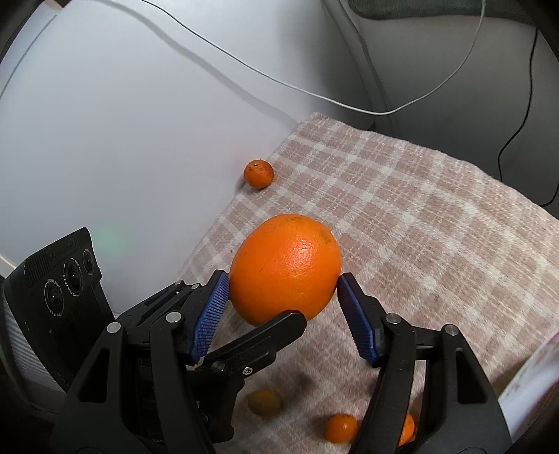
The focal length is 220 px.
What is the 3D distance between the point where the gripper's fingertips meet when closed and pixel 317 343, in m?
0.077

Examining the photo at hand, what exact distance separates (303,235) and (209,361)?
0.077 m

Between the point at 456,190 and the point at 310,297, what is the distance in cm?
16.7

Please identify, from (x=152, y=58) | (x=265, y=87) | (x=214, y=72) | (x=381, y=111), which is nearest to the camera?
(x=152, y=58)

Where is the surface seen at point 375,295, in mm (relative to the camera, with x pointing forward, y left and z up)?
(154, -75, -60)

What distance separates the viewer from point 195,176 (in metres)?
0.258

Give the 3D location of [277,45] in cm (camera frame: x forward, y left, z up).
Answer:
(22.4, 0.5, 24.0)

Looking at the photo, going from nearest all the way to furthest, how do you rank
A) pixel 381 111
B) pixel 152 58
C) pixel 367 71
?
pixel 152 58, pixel 367 71, pixel 381 111

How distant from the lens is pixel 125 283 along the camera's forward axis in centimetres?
25.5

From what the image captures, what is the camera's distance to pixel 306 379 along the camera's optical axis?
0.142 meters

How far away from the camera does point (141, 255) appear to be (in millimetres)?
256

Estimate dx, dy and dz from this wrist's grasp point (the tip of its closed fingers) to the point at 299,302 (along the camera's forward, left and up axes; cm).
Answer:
(-2.7, -0.8, -0.5)

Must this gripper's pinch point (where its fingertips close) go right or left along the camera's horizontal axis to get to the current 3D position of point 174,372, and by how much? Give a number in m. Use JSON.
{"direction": "left", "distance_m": 0.032}

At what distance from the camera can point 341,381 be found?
0.428 feet

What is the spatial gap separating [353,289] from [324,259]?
2.2 centimetres

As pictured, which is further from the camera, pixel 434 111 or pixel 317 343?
pixel 434 111

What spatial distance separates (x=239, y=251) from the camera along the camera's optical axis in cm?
12.2

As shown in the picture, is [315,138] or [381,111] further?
[381,111]

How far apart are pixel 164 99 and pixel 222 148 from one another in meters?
0.102

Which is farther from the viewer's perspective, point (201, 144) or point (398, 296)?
point (201, 144)

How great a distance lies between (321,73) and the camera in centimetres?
28.4

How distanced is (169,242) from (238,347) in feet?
0.784

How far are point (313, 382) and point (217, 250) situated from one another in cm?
19.3

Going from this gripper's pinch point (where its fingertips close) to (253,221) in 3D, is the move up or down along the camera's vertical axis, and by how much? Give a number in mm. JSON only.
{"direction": "up", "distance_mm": 36}

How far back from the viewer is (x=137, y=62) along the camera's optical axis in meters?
0.144

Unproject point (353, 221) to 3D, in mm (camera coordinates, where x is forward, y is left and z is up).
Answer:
(195, -68, -1)

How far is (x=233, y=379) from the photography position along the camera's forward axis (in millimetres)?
75
